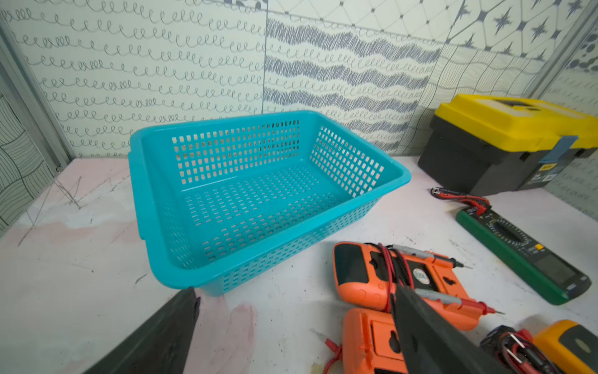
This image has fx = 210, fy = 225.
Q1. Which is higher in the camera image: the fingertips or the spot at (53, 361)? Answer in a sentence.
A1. The fingertips are higher in the camera image.

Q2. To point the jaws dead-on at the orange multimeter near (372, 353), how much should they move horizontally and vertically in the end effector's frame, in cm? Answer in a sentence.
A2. It's 6.8 cm right and 12.0 cm down.

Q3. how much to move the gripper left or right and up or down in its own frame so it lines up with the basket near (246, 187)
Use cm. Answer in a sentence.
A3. It's 9.3 cm left and 10.1 cm down in the gripper's frame.

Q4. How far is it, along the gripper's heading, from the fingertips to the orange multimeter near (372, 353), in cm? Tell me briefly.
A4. 3.8 cm more.

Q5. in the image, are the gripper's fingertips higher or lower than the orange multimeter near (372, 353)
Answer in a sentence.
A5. In the image, the gripper's fingertips appear higher than the orange multimeter near (372, 353).

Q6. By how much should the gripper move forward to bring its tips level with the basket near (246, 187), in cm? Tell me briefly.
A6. The basket near (246, 187): 29.1 cm.

